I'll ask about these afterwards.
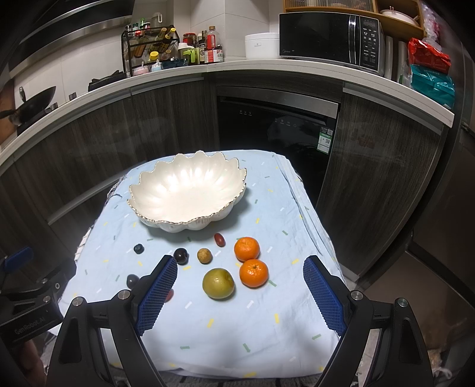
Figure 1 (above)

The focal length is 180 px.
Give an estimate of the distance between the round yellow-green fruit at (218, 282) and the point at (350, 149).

roughly 49.4 centimeters

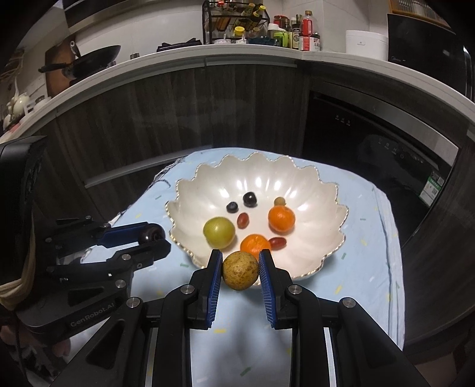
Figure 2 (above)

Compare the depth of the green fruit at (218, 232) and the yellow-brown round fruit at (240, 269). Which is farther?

Looks like the green fruit.

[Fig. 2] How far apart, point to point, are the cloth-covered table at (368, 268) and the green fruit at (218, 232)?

Roughly 24.9 centimeters.

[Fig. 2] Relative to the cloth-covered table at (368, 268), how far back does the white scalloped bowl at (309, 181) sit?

Roughly 10.0 centimeters farther from the camera.

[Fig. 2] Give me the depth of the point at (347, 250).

Maybe 26.5 centimeters.

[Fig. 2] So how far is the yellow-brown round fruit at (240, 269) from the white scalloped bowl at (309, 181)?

27.6 centimeters or so.

